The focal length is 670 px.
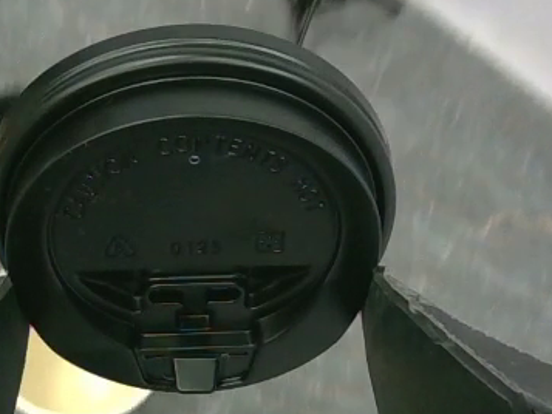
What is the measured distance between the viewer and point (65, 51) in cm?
48.4

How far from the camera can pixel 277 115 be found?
0.118 metres

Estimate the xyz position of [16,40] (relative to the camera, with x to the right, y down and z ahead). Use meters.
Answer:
(-0.191, -0.122, 0.473)

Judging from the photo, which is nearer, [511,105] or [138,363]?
[138,363]

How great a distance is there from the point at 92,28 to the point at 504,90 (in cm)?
37.5

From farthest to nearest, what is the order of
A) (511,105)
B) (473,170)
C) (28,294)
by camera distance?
(511,105), (473,170), (28,294)

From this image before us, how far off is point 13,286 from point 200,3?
18.04 inches

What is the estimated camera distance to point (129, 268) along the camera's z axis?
0.133m

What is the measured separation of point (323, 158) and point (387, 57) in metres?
0.501

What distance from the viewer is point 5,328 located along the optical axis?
12.3cm

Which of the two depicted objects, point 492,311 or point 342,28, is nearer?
point 492,311

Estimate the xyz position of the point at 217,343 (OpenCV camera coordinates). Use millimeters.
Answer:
(-13, 30, 148)

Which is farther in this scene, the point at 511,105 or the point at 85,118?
the point at 511,105

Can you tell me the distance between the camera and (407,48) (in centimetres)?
61.4

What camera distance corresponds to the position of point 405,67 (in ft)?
1.981

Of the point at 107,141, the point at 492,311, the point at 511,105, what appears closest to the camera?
the point at 107,141

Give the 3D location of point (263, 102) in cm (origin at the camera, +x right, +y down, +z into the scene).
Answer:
(-0.3, -1.8, 11.8)

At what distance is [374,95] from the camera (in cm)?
57.6

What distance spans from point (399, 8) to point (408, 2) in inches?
0.62

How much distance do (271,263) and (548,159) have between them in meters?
0.541

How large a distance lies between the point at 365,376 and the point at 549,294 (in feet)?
0.605

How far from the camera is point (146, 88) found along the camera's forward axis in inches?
4.47

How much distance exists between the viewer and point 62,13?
1.630 feet
